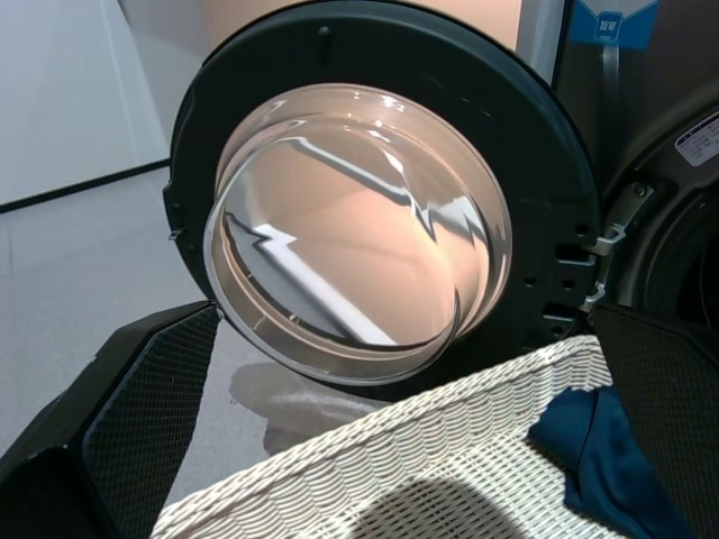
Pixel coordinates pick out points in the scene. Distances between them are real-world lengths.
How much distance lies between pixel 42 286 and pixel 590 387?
50.74 inches

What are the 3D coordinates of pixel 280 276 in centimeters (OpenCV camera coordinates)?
(-7.7, 0.3, 43.4)

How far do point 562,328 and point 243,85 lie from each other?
1.184ft

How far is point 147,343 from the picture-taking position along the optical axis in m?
0.079

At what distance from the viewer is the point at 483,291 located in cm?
39.1

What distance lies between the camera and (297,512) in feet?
0.982

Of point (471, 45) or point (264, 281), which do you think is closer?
point (471, 45)

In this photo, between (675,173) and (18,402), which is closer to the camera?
(675,173)

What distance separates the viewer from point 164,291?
1127 mm

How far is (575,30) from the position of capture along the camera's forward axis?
1.086 ft

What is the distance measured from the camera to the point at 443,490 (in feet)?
1.116

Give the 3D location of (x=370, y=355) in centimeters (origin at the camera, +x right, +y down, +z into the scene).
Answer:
(1.2, 8.1, 44.1)

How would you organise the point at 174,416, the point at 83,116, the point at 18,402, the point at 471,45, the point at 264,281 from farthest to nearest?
the point at 83,116 > the point at 18,402 > the point at 264,281 > the point at 471,45 > the point at 174,416

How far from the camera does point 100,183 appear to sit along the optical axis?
1660mm

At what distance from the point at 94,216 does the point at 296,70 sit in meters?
1.353

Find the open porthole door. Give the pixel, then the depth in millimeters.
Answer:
(360, 225), 372 millimeters

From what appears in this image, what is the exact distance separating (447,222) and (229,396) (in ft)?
2.042

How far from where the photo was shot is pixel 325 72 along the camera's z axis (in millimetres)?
342
